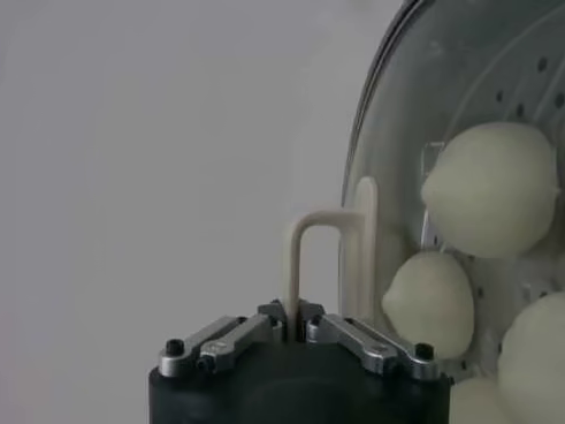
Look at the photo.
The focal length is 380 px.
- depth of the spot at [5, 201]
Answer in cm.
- 49.9 centimetres
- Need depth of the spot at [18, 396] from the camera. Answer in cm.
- 50.8 centimetres
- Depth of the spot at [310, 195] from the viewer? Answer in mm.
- 525 millimetres
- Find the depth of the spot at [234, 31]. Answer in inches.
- 19.9 inches
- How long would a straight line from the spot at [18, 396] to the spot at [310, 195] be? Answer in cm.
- 48.8 centimetres
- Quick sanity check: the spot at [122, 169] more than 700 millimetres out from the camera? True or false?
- false
